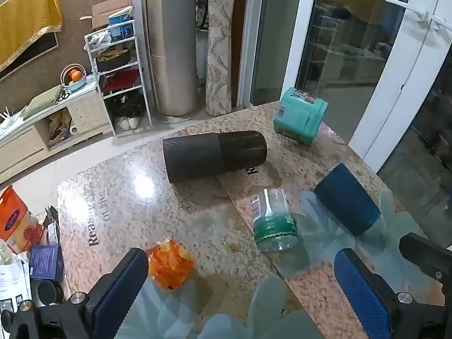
(1) With columns numbered from the right edge, is the column shift that would bring the teal cup @ (299, 116) to the centre negative or positive?
Solution: positive
(2) If you guide a person facing the camera toward the teal cup @ (299, 116) by clock directions, with 12 straight ahead, is it closer to 3 o'clock or 9 o'clock?
Solution: 9 o'clock
(3) When the dark blue cup @ (346, 200) is spotted after the long black flask @ (215, 155) during a straight side-to-side glance across the photo, toward which side, left or right, is the glance moving?
Solution: right
(4) Drawing a vertical line through the dark blue cup @ (346, 200), how many of the long black flask @ (215, 155) and the dark blue cup @ (346, 200) lie strictly to its left in the picture: one or none?
Solution: one
